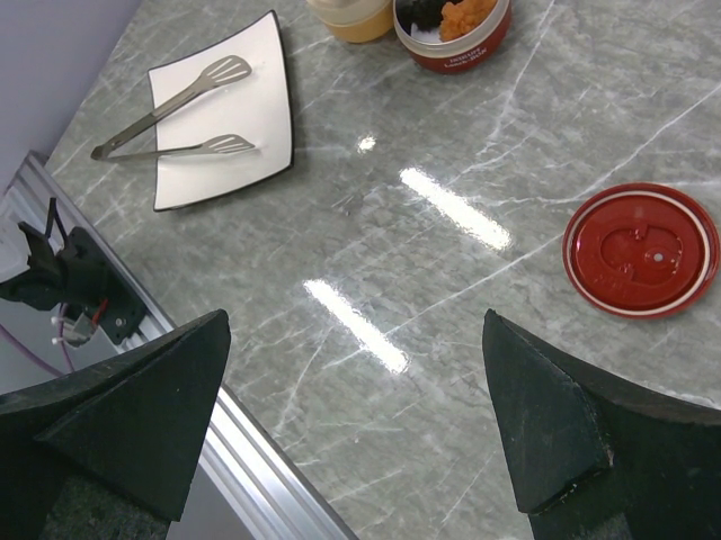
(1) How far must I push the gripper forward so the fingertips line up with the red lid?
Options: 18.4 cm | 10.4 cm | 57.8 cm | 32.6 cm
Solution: 18.4 cm
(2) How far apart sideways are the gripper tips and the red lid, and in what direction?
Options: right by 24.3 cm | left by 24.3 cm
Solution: right by 24.3 cm
